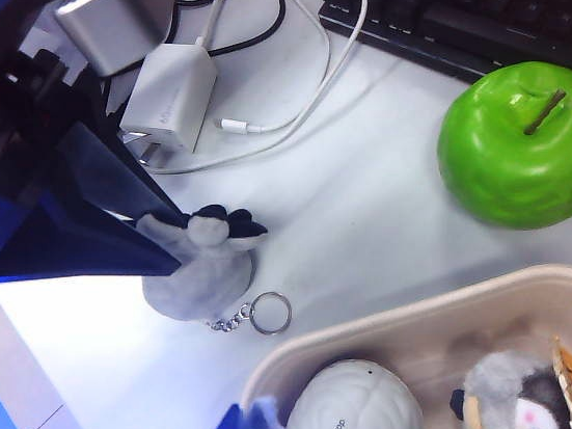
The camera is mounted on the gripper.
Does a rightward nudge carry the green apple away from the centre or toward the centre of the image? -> Away from the centre.
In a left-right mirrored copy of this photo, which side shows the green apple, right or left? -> Left.
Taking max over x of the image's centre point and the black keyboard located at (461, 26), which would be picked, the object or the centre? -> The object.
